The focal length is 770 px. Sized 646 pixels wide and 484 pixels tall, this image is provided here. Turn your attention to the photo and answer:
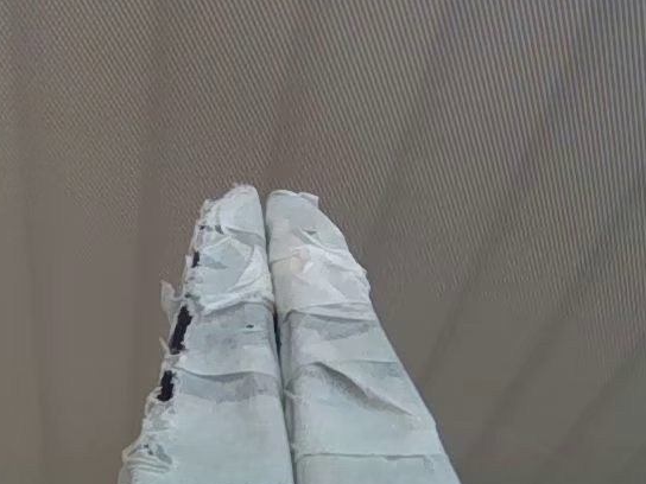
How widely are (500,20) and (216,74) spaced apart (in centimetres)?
8.9

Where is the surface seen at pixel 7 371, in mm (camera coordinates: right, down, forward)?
(-146, 61, 340)

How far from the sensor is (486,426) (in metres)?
0.40

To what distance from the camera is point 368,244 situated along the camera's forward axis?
30.7cm

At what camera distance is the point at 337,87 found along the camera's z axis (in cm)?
25.8

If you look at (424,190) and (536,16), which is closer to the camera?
(536,16)

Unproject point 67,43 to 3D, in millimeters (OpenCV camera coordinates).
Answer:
(-81, -63, 237)

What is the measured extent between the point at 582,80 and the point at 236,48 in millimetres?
113

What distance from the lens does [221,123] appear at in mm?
263

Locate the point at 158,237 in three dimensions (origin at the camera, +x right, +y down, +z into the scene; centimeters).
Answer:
(-6.4, -0.2, 29.4)

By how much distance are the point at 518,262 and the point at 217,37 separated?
15.3cm

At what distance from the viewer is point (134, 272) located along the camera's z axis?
0.30 meters

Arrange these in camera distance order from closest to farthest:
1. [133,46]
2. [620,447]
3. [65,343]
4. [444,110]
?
[133,46] → [444,110] → [65,343] → [620,447]

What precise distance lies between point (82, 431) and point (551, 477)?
25.3 centimetres

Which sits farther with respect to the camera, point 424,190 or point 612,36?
point 424,190

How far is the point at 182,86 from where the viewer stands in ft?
0.83

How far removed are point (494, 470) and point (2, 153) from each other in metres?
0.30

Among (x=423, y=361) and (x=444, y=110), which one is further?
(x=423, y=361)

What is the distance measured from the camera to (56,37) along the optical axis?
0.23 m

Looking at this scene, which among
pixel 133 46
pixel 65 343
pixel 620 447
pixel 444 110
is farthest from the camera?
pixel 620 447

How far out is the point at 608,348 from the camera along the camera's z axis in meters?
0.36

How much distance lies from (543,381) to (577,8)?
7.37 inches

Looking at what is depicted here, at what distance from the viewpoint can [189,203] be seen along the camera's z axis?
28.5 centimetres
